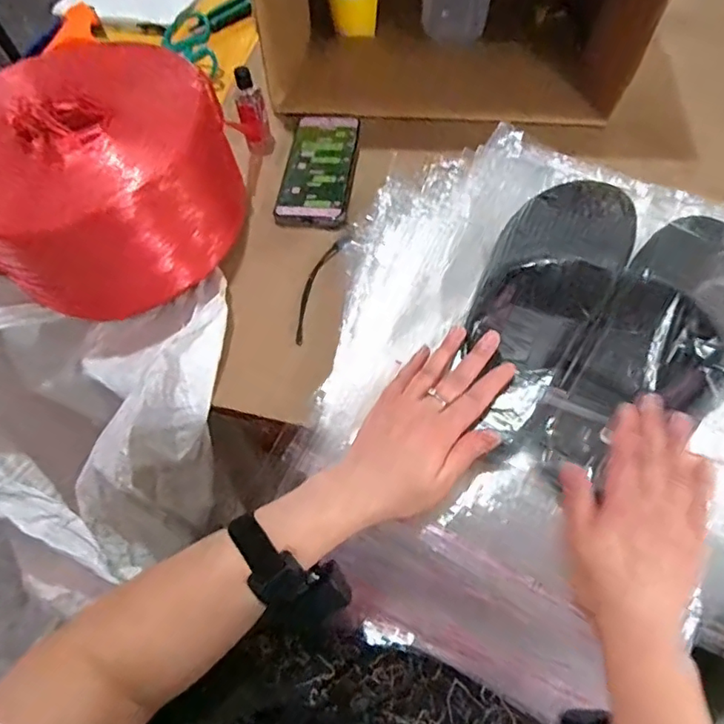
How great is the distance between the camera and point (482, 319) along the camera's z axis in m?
0.465

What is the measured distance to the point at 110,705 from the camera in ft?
1.126

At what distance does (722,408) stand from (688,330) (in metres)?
0.086

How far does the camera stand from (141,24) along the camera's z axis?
809mm

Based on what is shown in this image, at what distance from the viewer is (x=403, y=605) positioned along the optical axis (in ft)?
1.527

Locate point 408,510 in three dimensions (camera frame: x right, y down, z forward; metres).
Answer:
(0.036, 0.113, 0.419)

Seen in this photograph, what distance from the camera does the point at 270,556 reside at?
39.5cm

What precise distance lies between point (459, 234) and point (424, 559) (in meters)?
0.292

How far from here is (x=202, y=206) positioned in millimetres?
523

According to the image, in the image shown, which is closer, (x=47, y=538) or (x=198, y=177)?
(x=198, y=177)

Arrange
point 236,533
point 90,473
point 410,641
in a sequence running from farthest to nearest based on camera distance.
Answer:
point 90,473 > point 410,641 > point 236,533

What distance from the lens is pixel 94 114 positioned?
521mm

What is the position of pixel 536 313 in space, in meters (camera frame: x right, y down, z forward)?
(0.144, -0.040, 0.457)

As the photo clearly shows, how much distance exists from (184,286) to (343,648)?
362 millimetres

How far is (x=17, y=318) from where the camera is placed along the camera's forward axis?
0.558 metres

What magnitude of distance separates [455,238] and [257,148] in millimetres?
313

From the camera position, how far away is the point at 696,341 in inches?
16.43

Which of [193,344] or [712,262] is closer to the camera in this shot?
[712,262]

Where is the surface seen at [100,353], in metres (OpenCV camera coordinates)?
(-0.250, -0.008, 0.534)

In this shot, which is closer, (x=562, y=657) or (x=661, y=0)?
(x=562, y=657)

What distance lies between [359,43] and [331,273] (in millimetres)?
394

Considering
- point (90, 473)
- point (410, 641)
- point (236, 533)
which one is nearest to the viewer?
point (236, 533)

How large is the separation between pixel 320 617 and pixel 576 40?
2.312 ft
